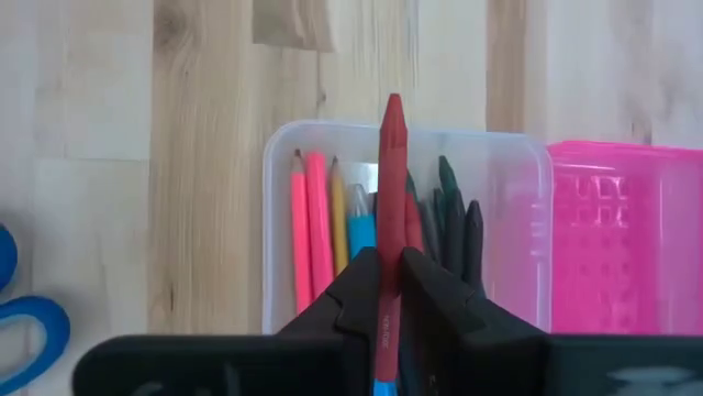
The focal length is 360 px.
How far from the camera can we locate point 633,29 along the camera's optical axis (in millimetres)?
236

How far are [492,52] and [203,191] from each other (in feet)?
0.58

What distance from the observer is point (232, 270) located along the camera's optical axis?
168 millimetres

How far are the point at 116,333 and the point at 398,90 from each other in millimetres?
177

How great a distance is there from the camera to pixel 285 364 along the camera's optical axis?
0.116ft

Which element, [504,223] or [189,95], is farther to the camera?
[504,223]

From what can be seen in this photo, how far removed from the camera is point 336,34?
0.600 feet

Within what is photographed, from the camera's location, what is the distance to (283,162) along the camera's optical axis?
0.574 feet

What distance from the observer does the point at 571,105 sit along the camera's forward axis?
0.728ft

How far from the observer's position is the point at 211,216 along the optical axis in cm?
16.6

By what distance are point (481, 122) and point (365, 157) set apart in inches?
3.10

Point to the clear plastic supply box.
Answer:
(285, 164)

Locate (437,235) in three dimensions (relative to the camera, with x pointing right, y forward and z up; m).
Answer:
(0.043, 0.179, -0.018)

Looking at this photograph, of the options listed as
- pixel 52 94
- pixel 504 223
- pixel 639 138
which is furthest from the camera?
pixel 639 138

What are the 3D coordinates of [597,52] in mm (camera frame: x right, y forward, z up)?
(158, 228, 95)

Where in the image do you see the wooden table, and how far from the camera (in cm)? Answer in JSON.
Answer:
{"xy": [132, 132], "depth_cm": 15.8}

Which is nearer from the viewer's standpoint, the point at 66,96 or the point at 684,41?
the point at 66,96

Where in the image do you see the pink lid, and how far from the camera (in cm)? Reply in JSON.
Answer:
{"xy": [625, 238], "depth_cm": 22.8}

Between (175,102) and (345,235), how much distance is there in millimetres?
100

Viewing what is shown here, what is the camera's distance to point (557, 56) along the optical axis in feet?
0.72

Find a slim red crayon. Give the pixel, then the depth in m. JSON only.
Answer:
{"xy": [392, 166], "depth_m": 0.095}
